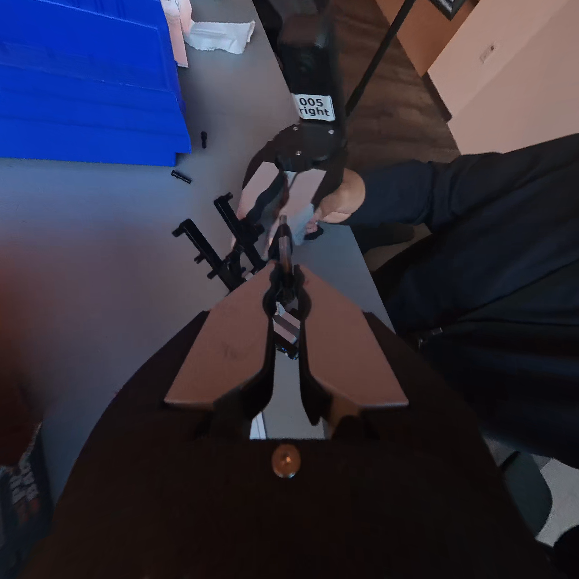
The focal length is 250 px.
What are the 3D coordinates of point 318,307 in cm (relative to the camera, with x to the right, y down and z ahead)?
(1.1, 0.7, 9.8)

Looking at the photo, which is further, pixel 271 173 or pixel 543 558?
pixel 271 173

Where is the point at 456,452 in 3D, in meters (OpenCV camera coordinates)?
(0.037, 0.036, 0.055)

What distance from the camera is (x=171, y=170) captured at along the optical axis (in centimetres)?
31.8

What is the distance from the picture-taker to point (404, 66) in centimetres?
245.8

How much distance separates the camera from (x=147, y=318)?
0.823 ft

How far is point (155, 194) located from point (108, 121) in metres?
0.078

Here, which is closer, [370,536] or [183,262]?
[370,536]

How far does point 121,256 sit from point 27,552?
226mm

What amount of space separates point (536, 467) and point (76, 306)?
2.449ft

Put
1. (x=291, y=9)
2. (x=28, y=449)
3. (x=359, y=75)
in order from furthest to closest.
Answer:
(x=359, y=75) > (x=291, y=9) > (x=28, y=449)

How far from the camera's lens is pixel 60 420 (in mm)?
204

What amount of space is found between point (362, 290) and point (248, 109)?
1.145 feet

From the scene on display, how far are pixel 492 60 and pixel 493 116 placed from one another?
41.6 centimetres

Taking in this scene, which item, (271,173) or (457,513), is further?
(271,173)

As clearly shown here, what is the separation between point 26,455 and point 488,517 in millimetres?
234

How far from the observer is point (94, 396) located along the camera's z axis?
0.216 m

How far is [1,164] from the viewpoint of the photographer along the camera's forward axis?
253 millimetres

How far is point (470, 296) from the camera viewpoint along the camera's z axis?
0.346 m

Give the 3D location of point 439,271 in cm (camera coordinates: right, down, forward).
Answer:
(22.9, -2.8, 37.9)

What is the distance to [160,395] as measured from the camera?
0.066 m

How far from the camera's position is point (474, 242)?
34.0cm

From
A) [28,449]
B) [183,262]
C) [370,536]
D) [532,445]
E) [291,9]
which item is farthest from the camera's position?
[291,9]
